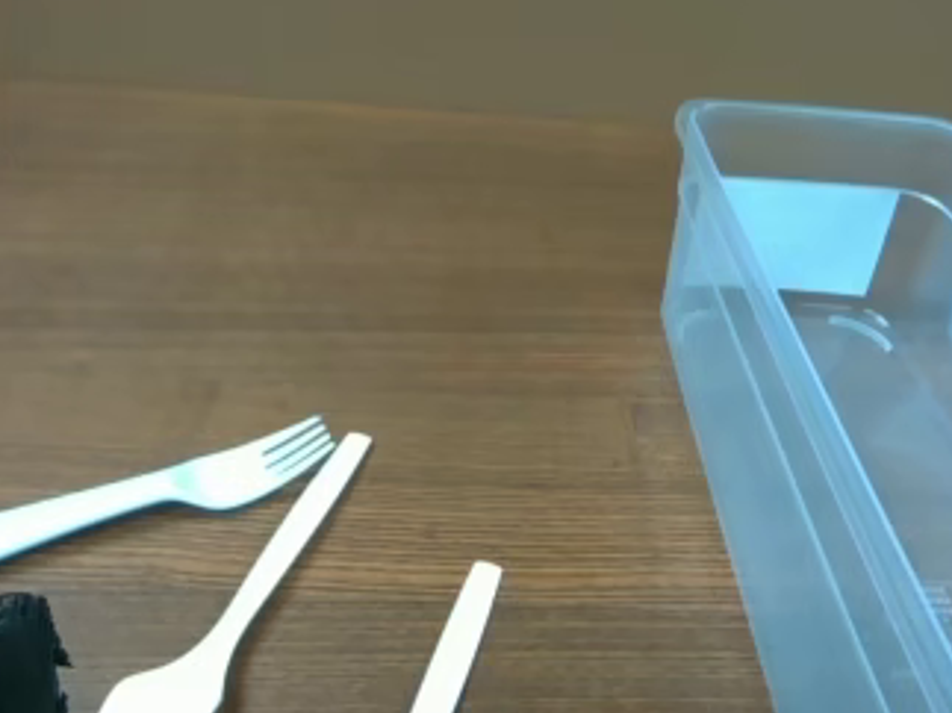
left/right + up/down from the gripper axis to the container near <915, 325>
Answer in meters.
To line the gripper up with the container near <915, 325> in its own frame, it should move 0.185 m right and 0.134 m down.

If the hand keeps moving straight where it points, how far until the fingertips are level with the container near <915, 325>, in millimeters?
328 mm forward.

